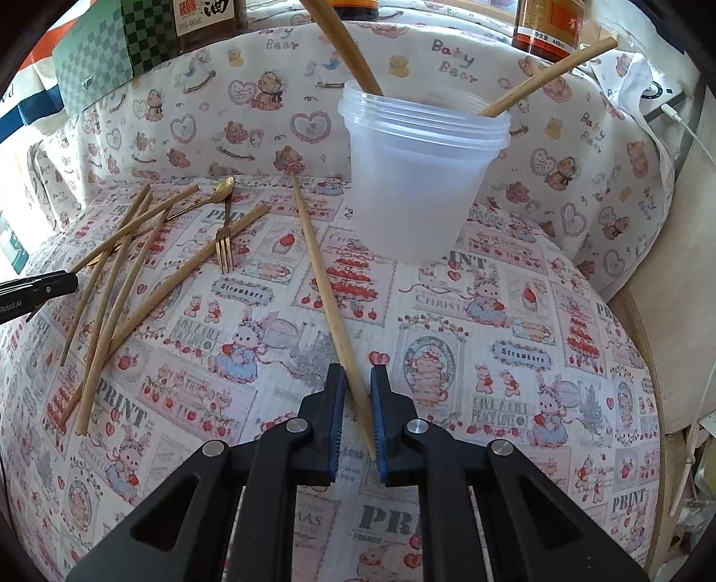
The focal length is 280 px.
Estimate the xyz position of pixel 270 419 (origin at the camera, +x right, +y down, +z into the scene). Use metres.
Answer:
(-0.042, 0.056, 0.118)

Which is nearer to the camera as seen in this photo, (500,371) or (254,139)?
(500,371)

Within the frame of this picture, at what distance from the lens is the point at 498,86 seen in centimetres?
13.3

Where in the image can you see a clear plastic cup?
[416,179]

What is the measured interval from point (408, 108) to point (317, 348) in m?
0.124

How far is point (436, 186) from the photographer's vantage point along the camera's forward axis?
0.414ft

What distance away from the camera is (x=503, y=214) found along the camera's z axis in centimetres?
22.3

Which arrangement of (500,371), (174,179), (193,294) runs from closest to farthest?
(500,371)
(193,294)
(174,179)

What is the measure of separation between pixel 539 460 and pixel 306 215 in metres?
0.227

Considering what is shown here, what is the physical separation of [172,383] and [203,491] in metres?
0.101

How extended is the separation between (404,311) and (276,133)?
0.625 ft

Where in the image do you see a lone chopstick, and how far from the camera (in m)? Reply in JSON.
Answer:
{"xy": [318, 269], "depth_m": 0.170}

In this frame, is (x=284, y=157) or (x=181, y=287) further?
(x=284, y=157)

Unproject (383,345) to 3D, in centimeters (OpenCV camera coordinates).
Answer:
(1.3, 2.3, 14.4)

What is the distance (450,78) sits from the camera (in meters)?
0.140

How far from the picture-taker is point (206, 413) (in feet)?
0.379

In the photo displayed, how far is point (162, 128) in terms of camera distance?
0.616 ft

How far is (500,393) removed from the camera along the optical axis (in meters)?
0.128

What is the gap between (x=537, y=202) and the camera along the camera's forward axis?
20.7 centimetres

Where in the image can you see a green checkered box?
(99, 58)
